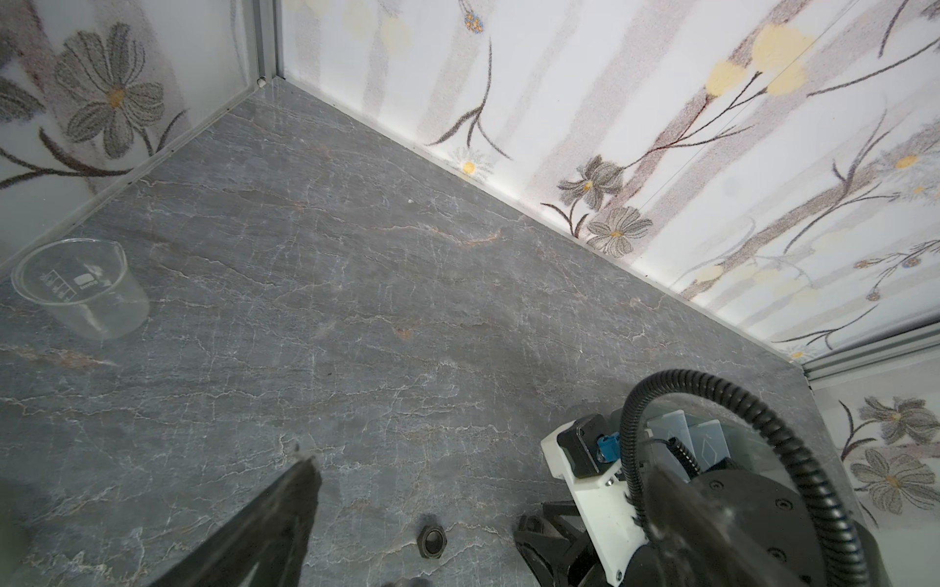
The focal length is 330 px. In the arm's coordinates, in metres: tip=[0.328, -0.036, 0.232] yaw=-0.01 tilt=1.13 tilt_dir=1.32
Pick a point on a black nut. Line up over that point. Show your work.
Black nut: at (432, 539)
Going straight down, the gripper lands at: (352, 509)
Gap right in the image ≈ 0.066 m
Gap up in the image ≈ -0.018 m
Image right, in the arm's axes = (cos(yaw), sin(yaw)) = (cos(-0.01), sin(-0.01)) = (1.000, -0.010)
Image up, in the arm's axes = (-sin(yaw), cos(yaw)) = (0.010, 1.000)
Move = gap right * image right + gap up * image up = 0.066 * (1.000, -0.010) + (-0.018) * (0.010, 1.000) = (0.066, -0.019) m
Target = tip + move = (0.328, -0.036) + (0.066, -0.019) = (0.394, -0.055) m
Length of the move = sqrt(0.066^2 + (-0.019)^2) = 0.069 m
Lined up before moving (within 0.02 m)? 0.069 >= 0.02, so no
